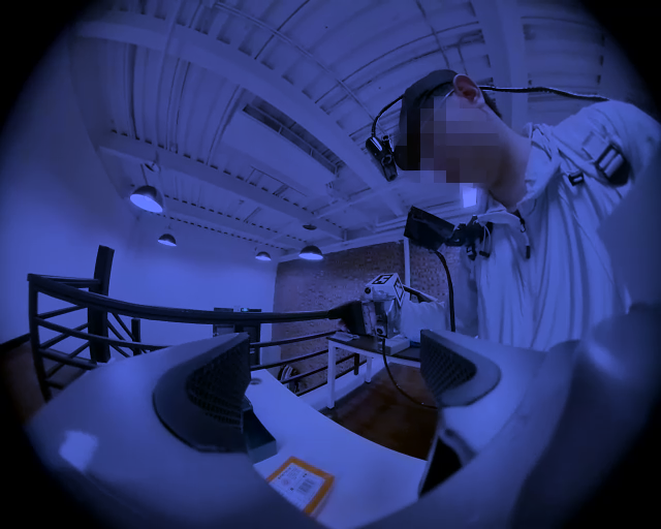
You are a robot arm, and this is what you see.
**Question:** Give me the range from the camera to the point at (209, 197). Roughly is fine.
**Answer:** 9ft

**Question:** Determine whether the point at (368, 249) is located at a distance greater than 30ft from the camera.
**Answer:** nope

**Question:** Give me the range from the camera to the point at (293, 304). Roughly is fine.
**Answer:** 18ft

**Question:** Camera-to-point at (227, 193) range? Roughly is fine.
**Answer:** 9ft

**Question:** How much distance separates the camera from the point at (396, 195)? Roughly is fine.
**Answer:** 9ft

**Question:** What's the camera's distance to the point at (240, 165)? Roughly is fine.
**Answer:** 7ft

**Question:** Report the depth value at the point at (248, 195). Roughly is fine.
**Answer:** 8ft

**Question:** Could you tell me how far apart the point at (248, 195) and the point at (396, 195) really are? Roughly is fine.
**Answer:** 9ft

